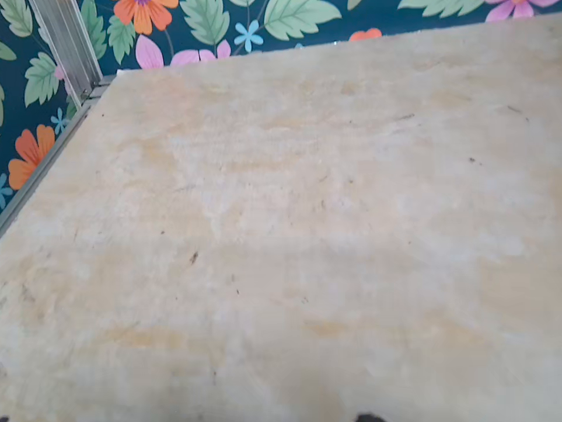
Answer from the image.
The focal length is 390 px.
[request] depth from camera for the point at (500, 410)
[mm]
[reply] 177 mm.
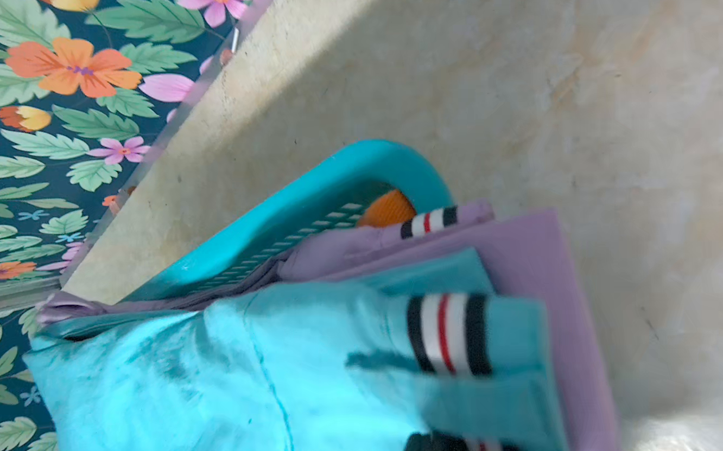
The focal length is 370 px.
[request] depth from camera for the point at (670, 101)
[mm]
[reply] 154 mm.
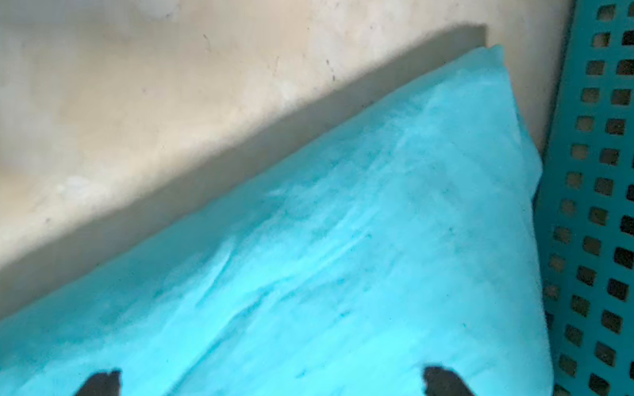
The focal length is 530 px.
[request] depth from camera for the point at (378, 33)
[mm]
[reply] 174 mm.
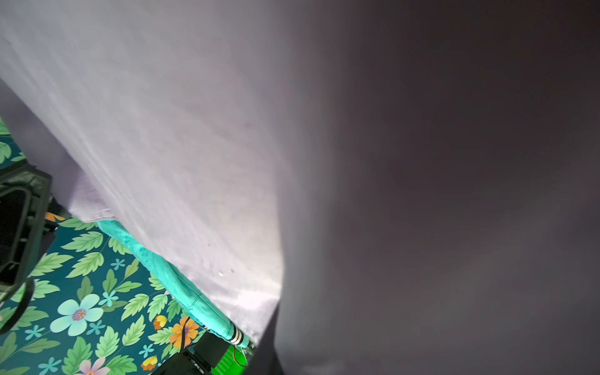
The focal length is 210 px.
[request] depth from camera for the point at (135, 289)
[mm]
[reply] 610 mm.
